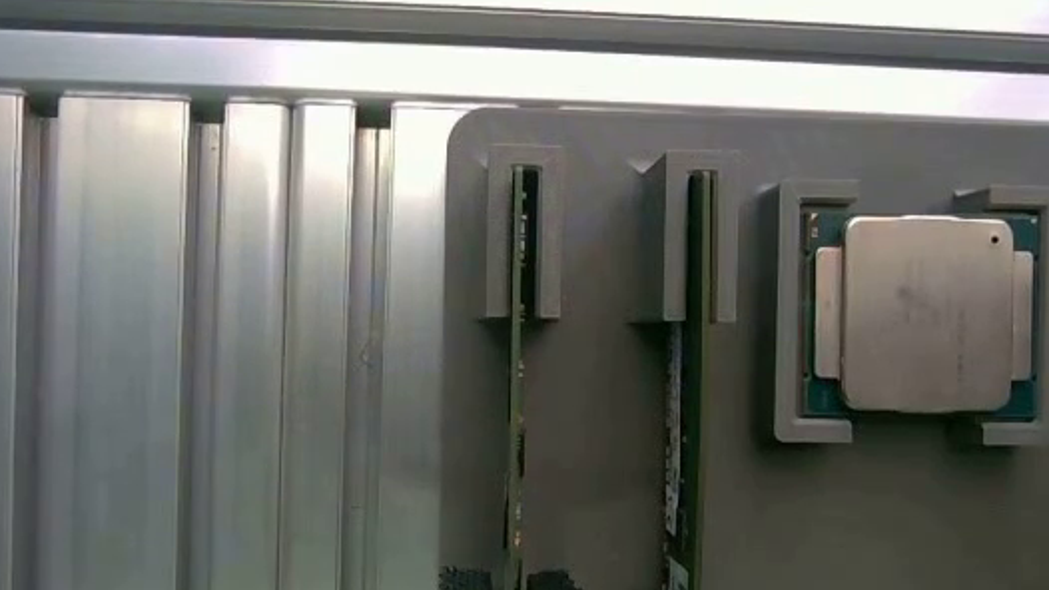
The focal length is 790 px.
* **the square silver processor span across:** 1.5in
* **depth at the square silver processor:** 6.7in
